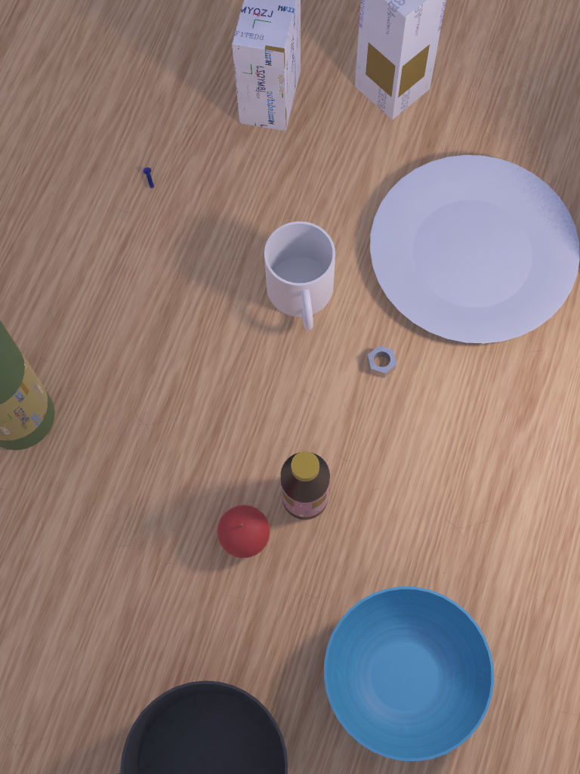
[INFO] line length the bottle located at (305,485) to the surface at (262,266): 0.34 metres.
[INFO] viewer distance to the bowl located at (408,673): 1.25 metres.
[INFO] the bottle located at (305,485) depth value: 1.20 metres.
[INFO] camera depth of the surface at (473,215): 1.44 metres.
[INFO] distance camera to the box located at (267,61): 1.35 metres.
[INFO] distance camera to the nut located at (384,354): 1.37 metres.
